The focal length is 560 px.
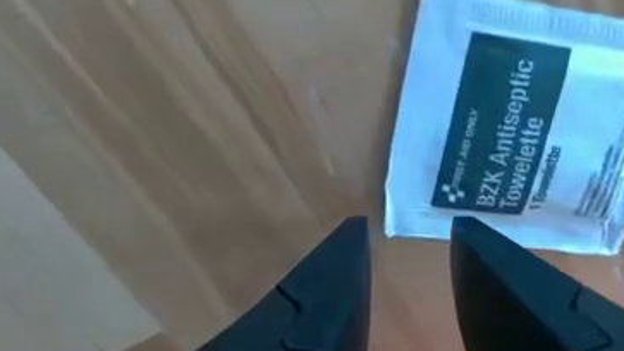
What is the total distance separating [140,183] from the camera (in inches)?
4.66

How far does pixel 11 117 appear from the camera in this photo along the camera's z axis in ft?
0.367

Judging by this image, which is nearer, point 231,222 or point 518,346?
point 518,346

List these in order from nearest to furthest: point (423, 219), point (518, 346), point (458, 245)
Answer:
point (518, 346) → point (458, 245) → point (423, 219)

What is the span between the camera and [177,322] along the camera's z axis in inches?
5.28

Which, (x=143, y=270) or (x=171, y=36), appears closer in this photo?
(x=171, y=36)

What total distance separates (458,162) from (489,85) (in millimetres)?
18

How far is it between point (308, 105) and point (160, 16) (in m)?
0.032

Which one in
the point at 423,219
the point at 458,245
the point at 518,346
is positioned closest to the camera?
the point at 518,346

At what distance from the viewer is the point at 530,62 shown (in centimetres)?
10.7

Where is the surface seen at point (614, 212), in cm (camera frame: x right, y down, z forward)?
(7.0, 0.9, 12.3)

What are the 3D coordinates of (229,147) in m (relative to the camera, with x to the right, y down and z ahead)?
(-0.016, -0.006, 0.115)

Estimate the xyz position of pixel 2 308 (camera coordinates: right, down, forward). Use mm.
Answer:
(-68, 29, 131)

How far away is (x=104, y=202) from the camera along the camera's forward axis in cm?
12.0

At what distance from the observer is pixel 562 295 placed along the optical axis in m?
0.070

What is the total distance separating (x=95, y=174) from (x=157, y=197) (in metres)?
0.013

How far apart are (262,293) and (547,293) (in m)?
0.074

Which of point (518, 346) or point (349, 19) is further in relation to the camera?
point (349, 19)

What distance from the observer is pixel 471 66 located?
4.24 inches

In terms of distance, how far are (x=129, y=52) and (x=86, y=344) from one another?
0.071m

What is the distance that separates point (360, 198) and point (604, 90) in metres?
0.056

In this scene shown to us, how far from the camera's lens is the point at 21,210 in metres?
0.121

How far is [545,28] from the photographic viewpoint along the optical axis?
10.5cm
